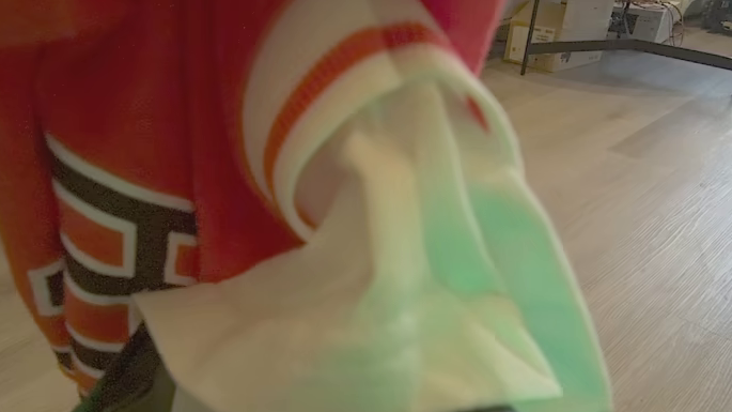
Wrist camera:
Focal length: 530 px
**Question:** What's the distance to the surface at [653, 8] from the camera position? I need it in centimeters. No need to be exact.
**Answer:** About 252 cm.

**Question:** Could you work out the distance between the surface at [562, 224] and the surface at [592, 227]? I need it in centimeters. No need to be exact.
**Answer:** About 6 cm.

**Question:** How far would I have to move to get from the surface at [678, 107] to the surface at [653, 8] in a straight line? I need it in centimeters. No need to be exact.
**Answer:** About 83 cm.

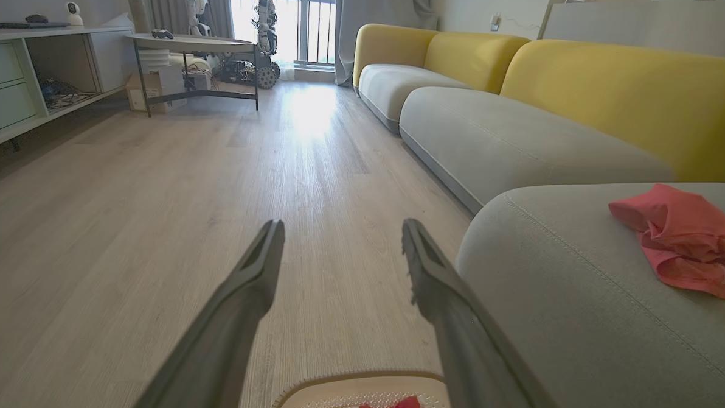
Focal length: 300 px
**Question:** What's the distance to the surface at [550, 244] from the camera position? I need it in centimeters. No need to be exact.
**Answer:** About 50 cm.

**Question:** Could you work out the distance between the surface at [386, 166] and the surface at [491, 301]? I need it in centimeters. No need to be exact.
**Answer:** About 100 cm.

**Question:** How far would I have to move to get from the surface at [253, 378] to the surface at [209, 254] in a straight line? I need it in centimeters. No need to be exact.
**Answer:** About 40 cm.

